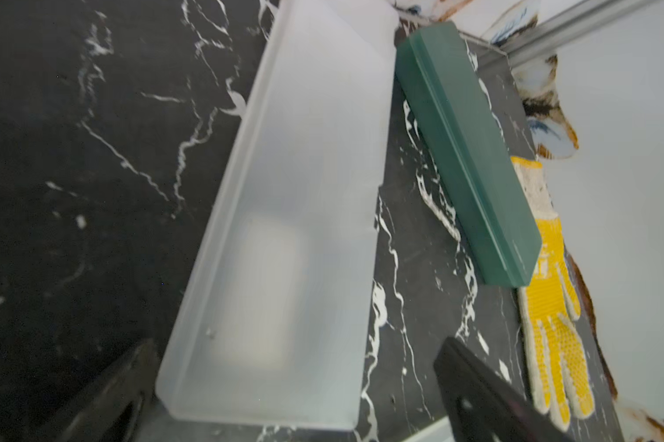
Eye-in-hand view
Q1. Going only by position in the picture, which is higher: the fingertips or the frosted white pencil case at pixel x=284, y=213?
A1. the frosted white pencil case at pixel x=284, y=213

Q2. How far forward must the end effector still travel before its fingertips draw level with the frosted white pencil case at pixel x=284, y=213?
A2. about 0.050 metres

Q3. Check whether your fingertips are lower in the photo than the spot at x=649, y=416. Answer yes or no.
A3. no

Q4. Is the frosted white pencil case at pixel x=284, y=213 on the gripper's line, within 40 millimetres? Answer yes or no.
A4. yes

